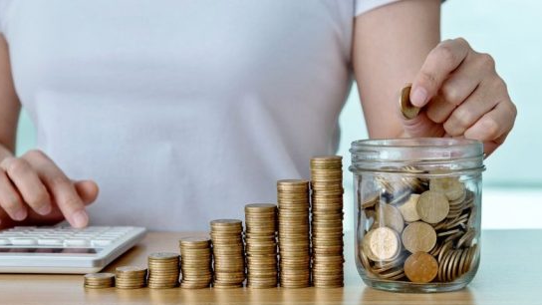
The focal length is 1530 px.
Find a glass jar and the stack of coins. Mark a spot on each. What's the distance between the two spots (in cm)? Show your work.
Glass jar: at (417, 212), depth ≈ 88.9 cm
Stack of coins: at (327, 221), depth ≈ 93.5 cm
Gap in the image plane ≈ 5.1 cm
Depth gap = 93.5 - 88.9 = 4.6 cm
Straight-line distance = √(gap in the image plane² + depth gap²) = √(5.1² + 4.6²) = 6.9 cm
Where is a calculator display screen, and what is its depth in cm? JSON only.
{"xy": [37, 250], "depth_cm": 101.0}
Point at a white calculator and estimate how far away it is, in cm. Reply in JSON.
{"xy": [46, 249], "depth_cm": 101.4}
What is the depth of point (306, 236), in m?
0.939
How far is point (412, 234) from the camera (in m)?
0.889
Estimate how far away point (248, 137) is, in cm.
126.6
